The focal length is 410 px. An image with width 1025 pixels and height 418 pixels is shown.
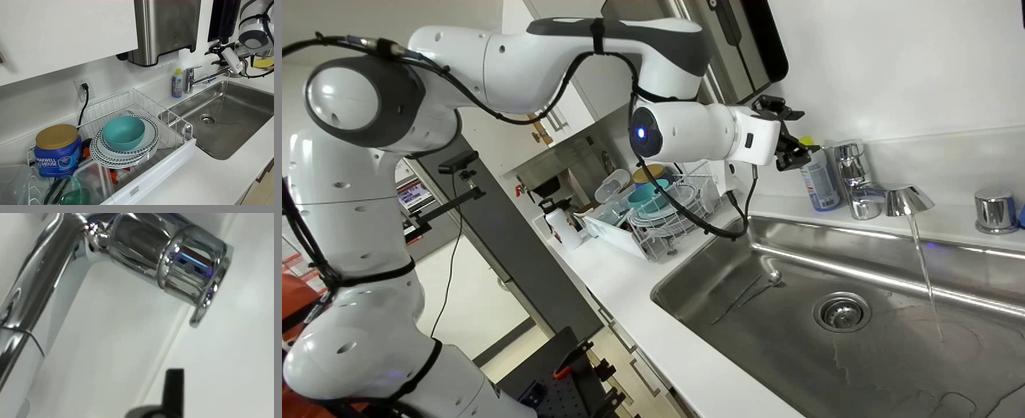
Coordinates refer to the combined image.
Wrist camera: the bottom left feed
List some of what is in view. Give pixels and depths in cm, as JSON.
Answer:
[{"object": "faucet", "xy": [55, 256], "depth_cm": 29.9}]

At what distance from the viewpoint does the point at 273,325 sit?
33.3 centimetres

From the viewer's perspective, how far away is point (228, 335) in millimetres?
354

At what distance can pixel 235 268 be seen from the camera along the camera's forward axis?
0.346 metres

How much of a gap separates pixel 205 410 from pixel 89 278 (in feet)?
0.550

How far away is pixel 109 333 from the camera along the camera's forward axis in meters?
0.401

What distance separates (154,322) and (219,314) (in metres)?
0.061

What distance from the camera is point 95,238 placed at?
305 mm

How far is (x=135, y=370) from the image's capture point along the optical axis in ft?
1.288

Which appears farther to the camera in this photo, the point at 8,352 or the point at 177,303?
the point at 177,303

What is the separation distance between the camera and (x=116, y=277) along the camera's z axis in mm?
389

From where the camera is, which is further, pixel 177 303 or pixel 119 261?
pixel 177 303

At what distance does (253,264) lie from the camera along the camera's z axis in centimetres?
33.8

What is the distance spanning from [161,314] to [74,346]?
0.337 feet

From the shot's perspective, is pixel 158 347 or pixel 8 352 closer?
pixel 8 352

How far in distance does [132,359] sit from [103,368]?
0.034 meters

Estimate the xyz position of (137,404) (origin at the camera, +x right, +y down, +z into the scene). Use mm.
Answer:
(0, 87, 395)

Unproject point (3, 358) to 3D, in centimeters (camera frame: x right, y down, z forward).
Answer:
(-7.6, 2.5, 24.6)
